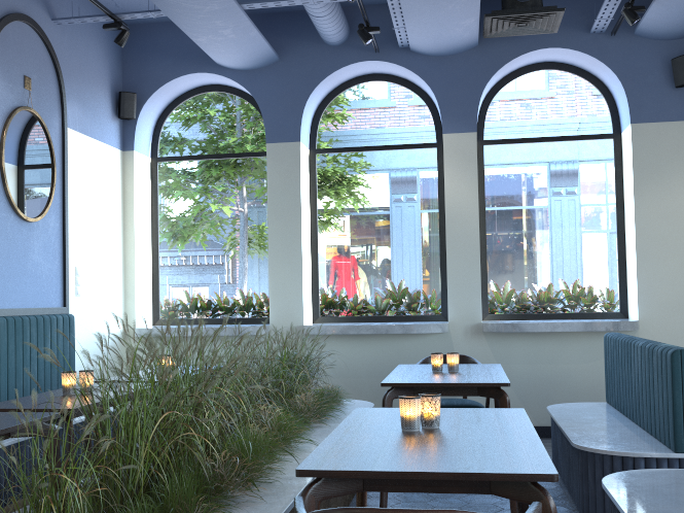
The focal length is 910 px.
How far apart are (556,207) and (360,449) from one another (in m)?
6.12

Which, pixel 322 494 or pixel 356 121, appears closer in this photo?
pixel 322 494

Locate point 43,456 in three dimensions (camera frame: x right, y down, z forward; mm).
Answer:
(-863, 579, 2588)

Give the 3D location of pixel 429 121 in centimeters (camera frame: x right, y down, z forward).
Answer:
(83, -128, 874)

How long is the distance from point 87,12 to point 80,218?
6.02 ft

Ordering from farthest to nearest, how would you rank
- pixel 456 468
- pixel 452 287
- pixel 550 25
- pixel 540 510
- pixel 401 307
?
pixel 401 307
pixel 452 287
pixel 550 25
pixel 456 468
pixel 540 510

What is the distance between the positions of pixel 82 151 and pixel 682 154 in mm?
5103

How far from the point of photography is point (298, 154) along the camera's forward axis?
8.39 m

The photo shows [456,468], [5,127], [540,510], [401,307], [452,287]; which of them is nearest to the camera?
[540,510]

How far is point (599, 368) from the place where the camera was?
26.1 ft

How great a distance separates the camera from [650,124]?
26.2 ft

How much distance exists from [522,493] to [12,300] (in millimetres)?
4820

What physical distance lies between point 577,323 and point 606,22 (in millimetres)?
2522

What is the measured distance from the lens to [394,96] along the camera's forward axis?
8799 mm

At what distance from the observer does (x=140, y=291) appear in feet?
28.5

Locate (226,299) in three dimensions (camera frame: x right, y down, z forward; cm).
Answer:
(-114, 42, 893)

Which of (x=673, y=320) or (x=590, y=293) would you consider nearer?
(x=673, y=320)

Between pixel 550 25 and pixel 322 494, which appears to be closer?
pixel 322 494

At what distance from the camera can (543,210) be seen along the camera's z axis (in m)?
8.56

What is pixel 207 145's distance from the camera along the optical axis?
9.02 metres

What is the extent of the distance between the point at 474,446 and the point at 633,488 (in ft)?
3.78

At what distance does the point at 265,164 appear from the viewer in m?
8.93

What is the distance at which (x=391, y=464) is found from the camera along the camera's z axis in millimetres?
2579
